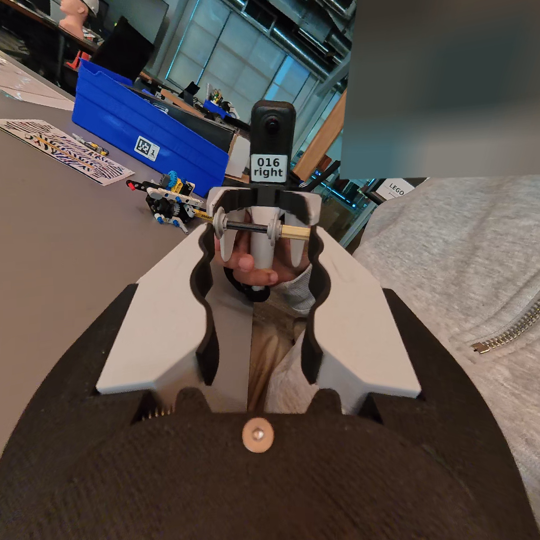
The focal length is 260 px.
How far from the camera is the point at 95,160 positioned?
38.0 cm

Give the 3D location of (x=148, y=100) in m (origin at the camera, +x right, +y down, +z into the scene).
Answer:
(-0.233, -0.325, 0.478)

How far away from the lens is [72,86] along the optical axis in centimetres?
192.1

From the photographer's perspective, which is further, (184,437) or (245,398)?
(245,398)

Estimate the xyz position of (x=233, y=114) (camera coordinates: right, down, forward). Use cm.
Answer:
(-36.1, -153.3, 249.7)

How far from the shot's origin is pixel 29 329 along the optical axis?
0.151 metres

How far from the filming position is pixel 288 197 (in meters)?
0.211

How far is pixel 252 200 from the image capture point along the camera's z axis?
0.238m

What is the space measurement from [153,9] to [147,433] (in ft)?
22.218

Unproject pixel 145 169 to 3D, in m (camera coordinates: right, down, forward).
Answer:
(-0.233, -0.188, 0.474)

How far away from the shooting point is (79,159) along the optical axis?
35.2 cm

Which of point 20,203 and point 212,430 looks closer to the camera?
point 212,430

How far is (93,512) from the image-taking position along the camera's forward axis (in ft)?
0.140

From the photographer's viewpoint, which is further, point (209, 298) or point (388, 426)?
point (209, 298)

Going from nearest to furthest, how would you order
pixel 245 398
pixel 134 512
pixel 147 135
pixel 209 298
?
pixel 134 512, pixel 245 398, pixel 209 298, pixel 147 135

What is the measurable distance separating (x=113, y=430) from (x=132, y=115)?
54.1 cm

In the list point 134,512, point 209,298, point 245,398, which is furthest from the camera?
point 209,298

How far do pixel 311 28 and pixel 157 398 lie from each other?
584.2 centimetres

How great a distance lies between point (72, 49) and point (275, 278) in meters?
3.042

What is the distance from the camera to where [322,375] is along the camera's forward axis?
0.244 feet

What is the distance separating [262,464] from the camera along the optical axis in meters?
0.049

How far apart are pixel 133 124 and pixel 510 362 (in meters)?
0.577

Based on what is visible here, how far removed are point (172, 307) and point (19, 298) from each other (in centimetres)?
14.6
